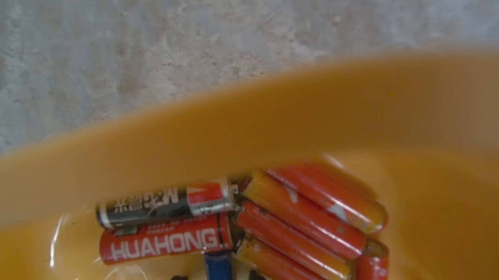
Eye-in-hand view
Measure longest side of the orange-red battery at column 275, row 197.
It's about 41 mm long.
